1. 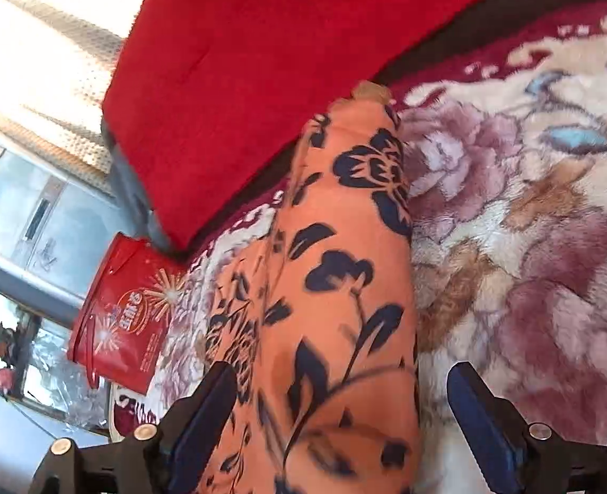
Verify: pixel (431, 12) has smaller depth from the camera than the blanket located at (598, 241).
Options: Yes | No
No
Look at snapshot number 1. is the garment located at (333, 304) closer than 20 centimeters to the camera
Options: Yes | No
Yes
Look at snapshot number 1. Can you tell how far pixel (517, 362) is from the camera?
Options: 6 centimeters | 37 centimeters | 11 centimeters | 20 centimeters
11 centimeters
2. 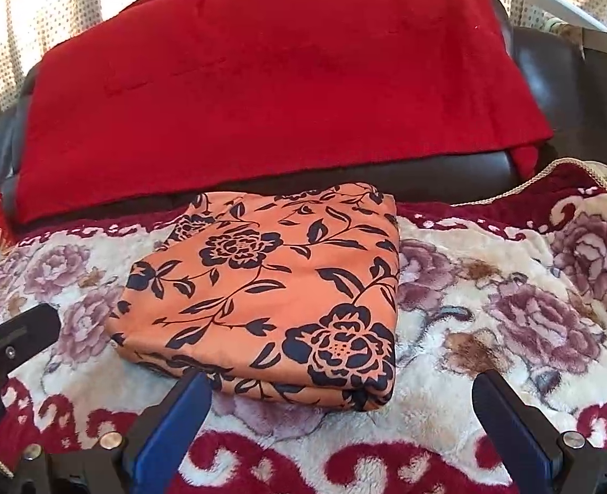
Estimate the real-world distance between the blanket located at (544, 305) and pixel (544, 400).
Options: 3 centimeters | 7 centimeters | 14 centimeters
14 centimeters
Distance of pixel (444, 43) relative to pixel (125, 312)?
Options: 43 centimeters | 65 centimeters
65 centimeters
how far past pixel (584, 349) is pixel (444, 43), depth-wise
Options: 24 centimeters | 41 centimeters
24 centimeters
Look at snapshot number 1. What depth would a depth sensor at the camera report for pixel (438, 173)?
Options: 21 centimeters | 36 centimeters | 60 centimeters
21 centimeters
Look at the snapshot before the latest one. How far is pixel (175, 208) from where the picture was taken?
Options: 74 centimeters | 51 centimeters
74 centimeters
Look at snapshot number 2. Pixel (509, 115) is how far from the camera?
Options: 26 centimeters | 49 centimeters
49 centimeters
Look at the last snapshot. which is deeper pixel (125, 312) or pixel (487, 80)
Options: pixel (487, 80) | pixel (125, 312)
pixel (487, 80)
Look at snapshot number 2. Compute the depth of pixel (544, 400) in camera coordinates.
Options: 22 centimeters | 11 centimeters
22 centimeters
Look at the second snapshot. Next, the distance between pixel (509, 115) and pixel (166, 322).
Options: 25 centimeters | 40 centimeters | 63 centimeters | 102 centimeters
63 centimeters
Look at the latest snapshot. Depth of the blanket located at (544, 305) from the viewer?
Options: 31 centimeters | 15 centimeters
31 centimeters
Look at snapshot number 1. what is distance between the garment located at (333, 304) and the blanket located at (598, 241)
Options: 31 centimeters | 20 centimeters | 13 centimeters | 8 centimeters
13 centimeters
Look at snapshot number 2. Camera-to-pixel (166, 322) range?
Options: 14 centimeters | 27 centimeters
27 centimeters
